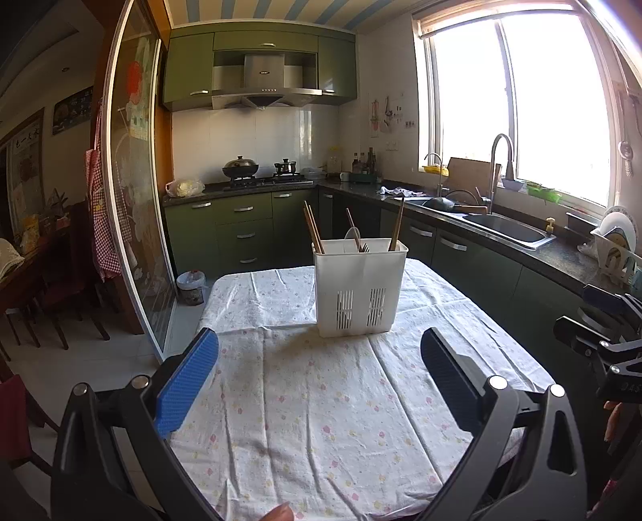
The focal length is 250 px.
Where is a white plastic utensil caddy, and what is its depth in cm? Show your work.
Position in the image: (357, 286)
Edge pixels: (315, 289), (400, 286)
Span in the image = sqrt((400 - 315)^2 + (289 - 286)^2) = 85 px
Real span ≈ 13.7 cm
Depth = focal length * real span / span in the image = 250 * 13.7 / 85 = 40.3 cm
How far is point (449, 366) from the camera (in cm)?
8.1
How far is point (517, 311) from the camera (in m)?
0.595
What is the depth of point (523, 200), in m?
0.930
